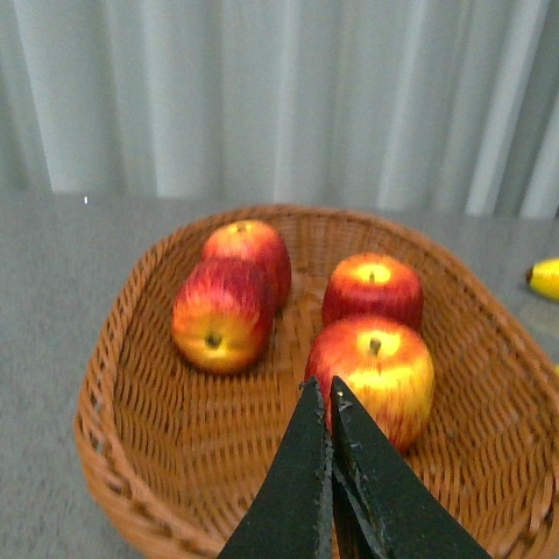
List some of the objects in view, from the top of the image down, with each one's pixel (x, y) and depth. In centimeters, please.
red apple: [259, 242]; 33.8 cm
red apple: [368, 283]; 29.7 cm
red apple: [224, 311]; 27.6 cm
red apple: [386, 363]; 22.6 cm

